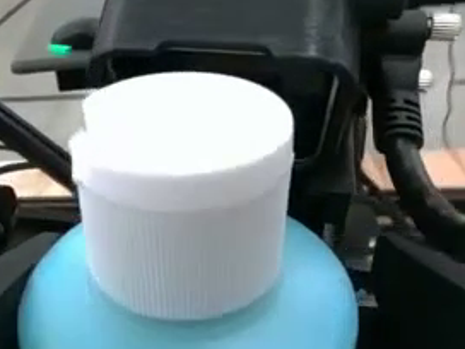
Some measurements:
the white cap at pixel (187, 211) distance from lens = 6.0 centimetres.
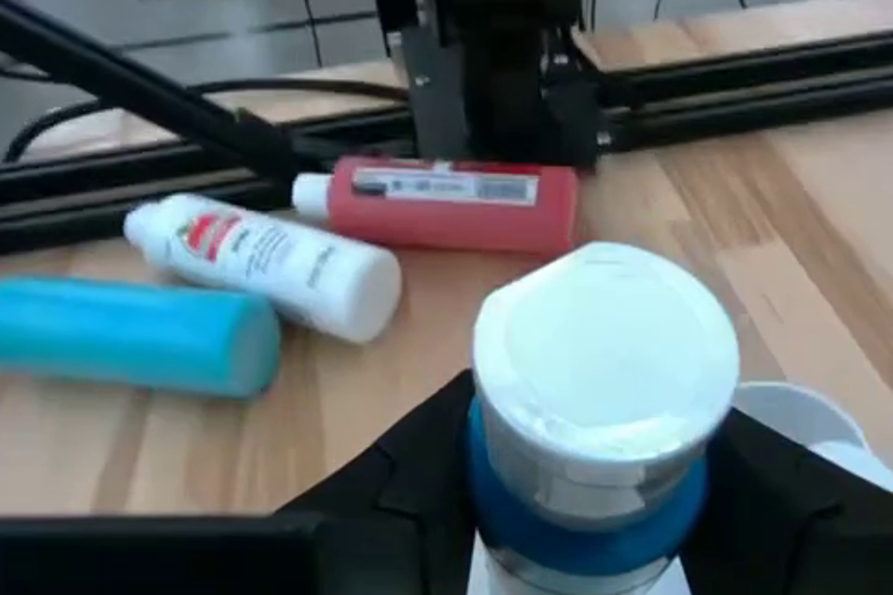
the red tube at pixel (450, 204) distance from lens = 32.5 centimetres.
